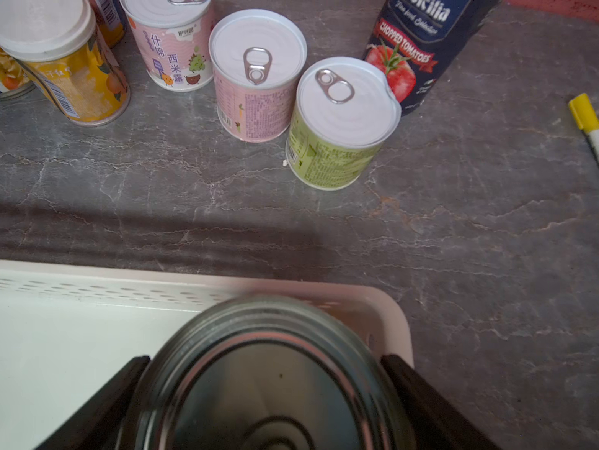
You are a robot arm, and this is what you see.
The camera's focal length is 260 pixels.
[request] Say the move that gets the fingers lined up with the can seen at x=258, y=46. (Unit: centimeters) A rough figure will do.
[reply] left 1 cm, then up 11 cm
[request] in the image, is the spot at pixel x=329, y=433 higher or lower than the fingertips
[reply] lower
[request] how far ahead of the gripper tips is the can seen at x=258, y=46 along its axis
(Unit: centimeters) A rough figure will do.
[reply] approx. 17 cm
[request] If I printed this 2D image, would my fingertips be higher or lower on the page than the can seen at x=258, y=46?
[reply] lower
